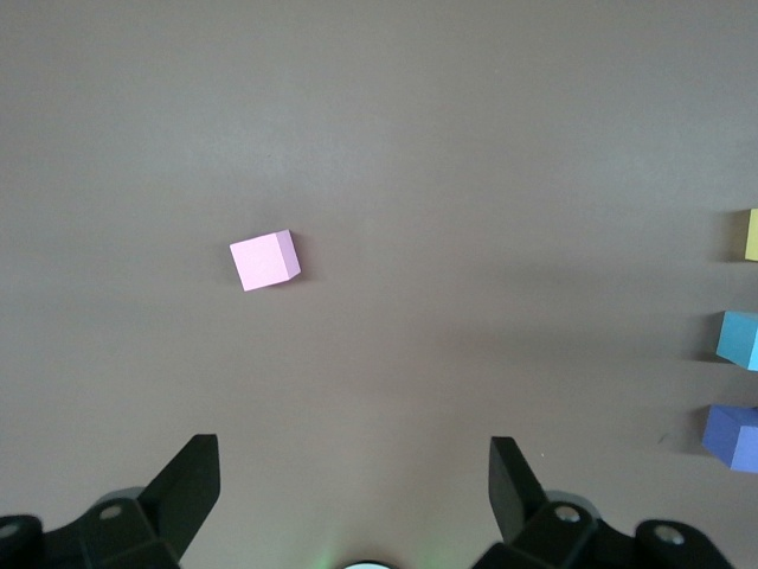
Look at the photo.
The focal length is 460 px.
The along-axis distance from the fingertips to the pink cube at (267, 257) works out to 0.403 m.
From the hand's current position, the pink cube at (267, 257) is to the left.
